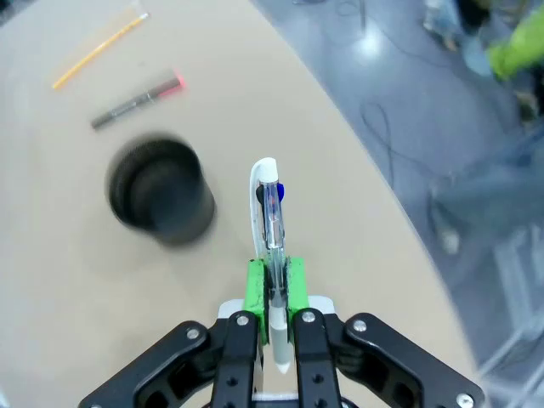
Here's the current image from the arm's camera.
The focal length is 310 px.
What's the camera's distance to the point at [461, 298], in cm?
126.4 centimeters
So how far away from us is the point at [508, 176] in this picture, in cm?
93.1 centimeters
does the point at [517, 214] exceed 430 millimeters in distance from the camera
Yes
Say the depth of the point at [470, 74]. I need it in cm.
152.0 centimeters
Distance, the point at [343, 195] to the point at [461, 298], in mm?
1324 millimeters
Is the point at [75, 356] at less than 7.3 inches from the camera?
No
